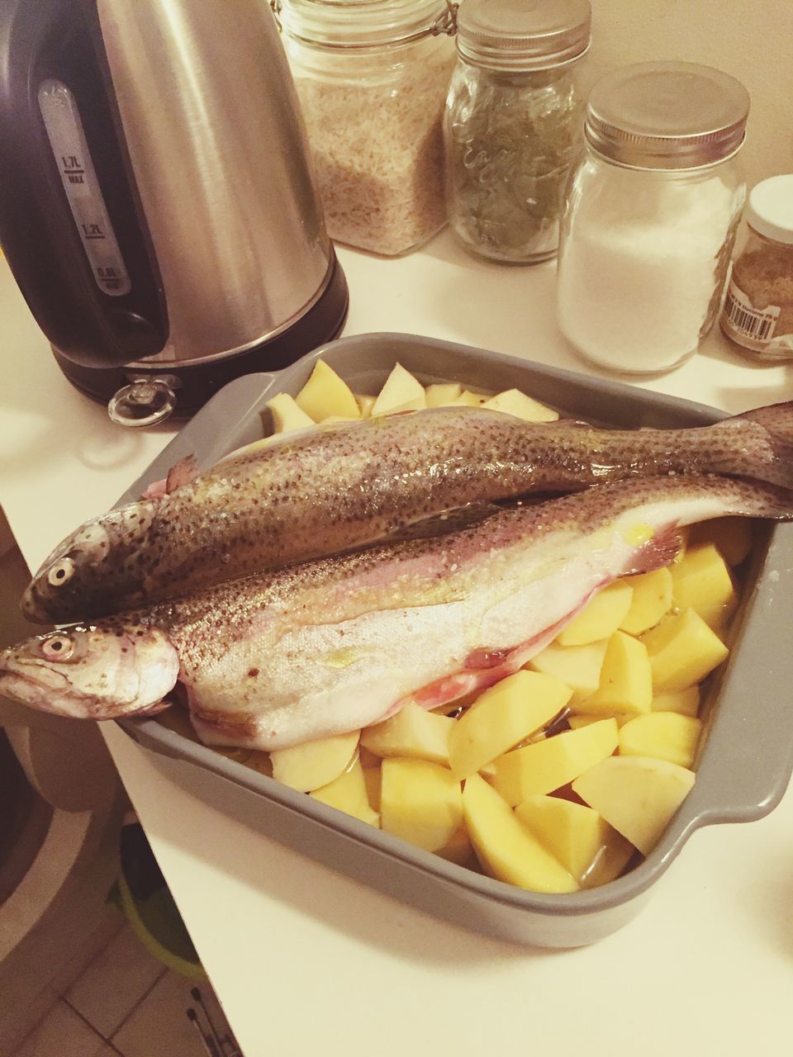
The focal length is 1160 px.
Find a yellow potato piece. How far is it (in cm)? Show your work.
Position in the image: (553, 761)
Edges: (495, 786), (616, 732)
Size in the image = sqrt((616 - 495)^2 + (786 - 732)^2) = 133 px
Actual size: about 5.6 cm
Distance from the camera = focal length * actual size / size in the image = 1160 * 5.6 / 133 = 48.8 cm
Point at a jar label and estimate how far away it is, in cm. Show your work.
Position in the image: (747, 317)
Edges: (725, 298), (772, 336)
Size in the image = sqrt((772 - 725)^2 + (336 - 298)^2) = 60 px
Actual size: about 3.3 cm
Distance from the camera = focal length * actual size / size in the image = 1160 * 3.3 / 60 = 63.8 cm
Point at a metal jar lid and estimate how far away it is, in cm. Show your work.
Position in the image: (667, 116)
Edges: (587, 117), (747, 113)
Size in the image = sqrt((747 - 587)^2 + (117 - 113)^2) = 160 px
Actual size: about 7.8 cm
Distance from the camera = focal length * actual size / size in the image = 1160 * 7.8 / 160 = 56.5 cm
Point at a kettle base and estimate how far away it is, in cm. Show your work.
Position in the image: (225, 367)
Edges: (85, 395), (344, 320)
Size in the image = sqrt((344 - 85)^2 + (395 - 320)^2) = 270 px
Actual size: about 15.0 cm
Distance from the camera = focal length * actual size / size in the image = 1160 * 15.0 / 270 = 64.4 cm
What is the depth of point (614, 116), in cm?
55.8
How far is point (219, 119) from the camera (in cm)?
55.6
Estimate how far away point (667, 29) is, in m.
0.65
